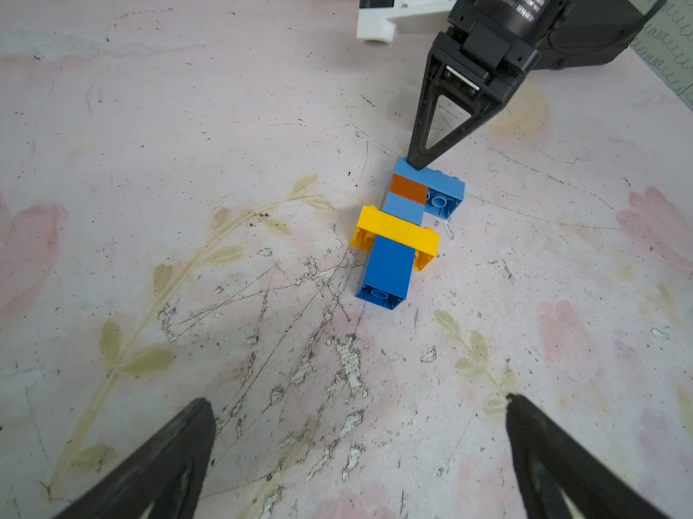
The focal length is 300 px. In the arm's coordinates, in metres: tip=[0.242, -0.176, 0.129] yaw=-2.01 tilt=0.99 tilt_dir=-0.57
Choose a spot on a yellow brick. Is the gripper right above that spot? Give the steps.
Yellow brick: at (375, 223)
Spot straight below the gripper: (325, 418)
Error right in the picture ≈ 0.028 m
Error up in the picture ≈ 0.120 m
Picture right, in the arm's axes = (cos(yaw), sin(yaw)) = (cos(-2.01), sin(-2.01)) = (-0.425, -0.905)
Picture up, in the arm's axes = (-sin(yaw), cos(yaw)) = (0.905, -0.425)
Move = error right * picture right + error up * picture up = 0.028 * (-0.425, -0.905) + 0.120 * (0.905, -0.425) = (0.097, -0.076) m
Target = tip + move = (0.242, -0.176) + (0.097, -0.076) = (0.339, -0.252) m
Distance to move = sqrt(0.097^2 + (-0.076)^2) = 0.123 m
Lined up (within 0.02 m)? 0.123 >= 0.02, so no
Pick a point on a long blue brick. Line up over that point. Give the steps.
Long blue brick: at (384, 284)
Spot straight below the gripper: (325, 418)
Error right in the picture ≈ 0.034 m
Error up in the picture ≈ 0.077 m
Picture right, in the arm's axes = (cos(yaw), sin(yaw)) = (cos(-2.01), sin(-2.01)) = (-0.425, -0.905)
Picture up, in the arm's axes = (-sin(yaw), cos(yaw)) = (0.905, -0.425)
Move = error right * picture right + error up * picture up = 0.034 * (-0.425, -0.905) + 0.077 * (0.905, -0.425) = (0.055, -0.063) m
Target = tip + move = (0.242, -0.176) + (0.055, -0.063) = (0.297, -0.239) m
Distance to move = sqrt(0.055^2 + (-0.063)^2) = 0.084 m
Lined up before the move (within 0.02 m)? 0.084 >= 0.02, so no
